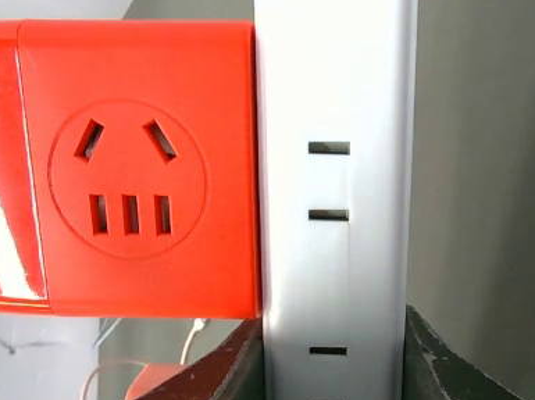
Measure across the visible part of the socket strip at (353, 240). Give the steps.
True span ≈ 2.8 cm
Edges: (263, 240), (406, 240)
Span in the image = 406 - 263 = 143 px
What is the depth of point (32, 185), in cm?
10.5
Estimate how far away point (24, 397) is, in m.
0.832
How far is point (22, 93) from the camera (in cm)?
10.1
